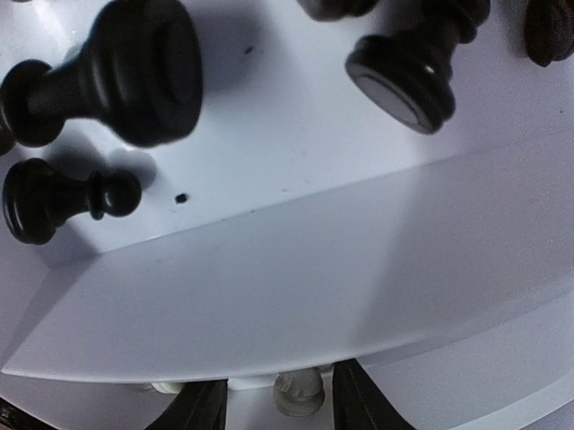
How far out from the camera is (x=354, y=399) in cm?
7.3

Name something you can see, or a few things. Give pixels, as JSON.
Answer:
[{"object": "divider", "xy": [295, 288]}]

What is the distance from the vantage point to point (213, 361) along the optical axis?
6.7 cm

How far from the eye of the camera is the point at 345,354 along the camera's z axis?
0.192ft

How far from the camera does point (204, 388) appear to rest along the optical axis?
73 mm
